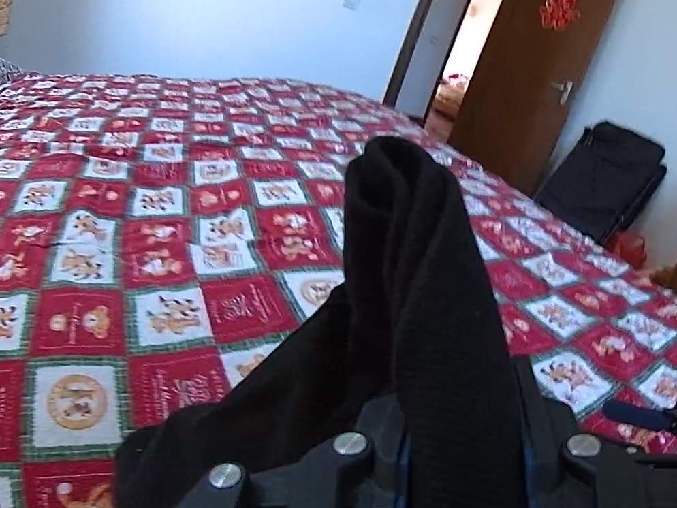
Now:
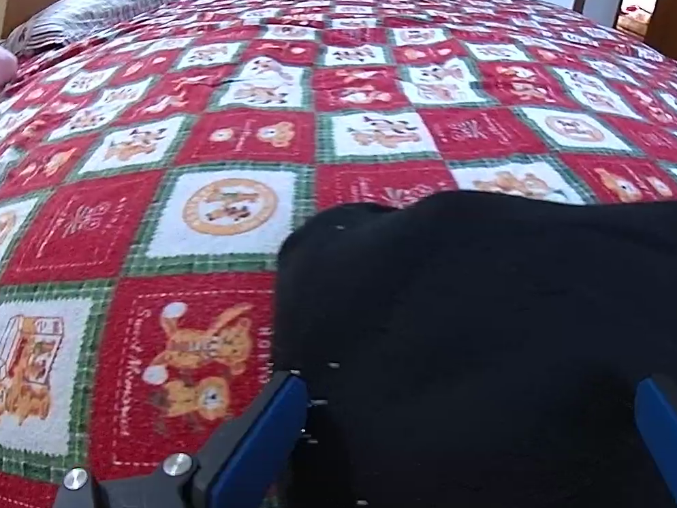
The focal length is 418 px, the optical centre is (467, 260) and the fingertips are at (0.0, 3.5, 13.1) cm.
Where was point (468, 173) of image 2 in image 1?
[233, 358]
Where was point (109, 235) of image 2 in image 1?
[2, 424]
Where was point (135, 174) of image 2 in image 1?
[4, 362]
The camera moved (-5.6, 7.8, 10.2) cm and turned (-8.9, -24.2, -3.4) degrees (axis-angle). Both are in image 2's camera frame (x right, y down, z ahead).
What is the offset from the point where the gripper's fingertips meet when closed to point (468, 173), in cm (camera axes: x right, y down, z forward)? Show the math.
In image 1: (233, 358)
Lens distortion: too large to triangulate
Estimated depth ≈ 26.5 cm
Right of the camera = (x - centre x) * depth / focal length = (468 - 467) * 26.5 / 418 = 0.1 cm
Down from the camera = (y - centre y) * depth / focal length = (173 - 260) * 26.5 / 418 = -5.5 cm
Offset = (right, down, depth) - fingertips = (0.1, -5.5, 26.5) - (0.0, 3.5, 13.1) = (0.1, -9.0, 13.4) cm
Between the fingers? no
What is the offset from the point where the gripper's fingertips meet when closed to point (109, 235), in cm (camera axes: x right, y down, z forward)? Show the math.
In image 1: (2, 424)
Lens distortion: too large to triangulate
Estimated depth ≈ 15.6 cm
Right of the camera ≈ -18.5 cm
Down from the camera ≈ -1.3 cm
Offset = (right, down, depth) - fingertips = (-18.5, -1.3, 15.6) - (0.0, 3.5, 13.1) = (-18.5, -4.8, 2.5) cm
Between the fingers? no
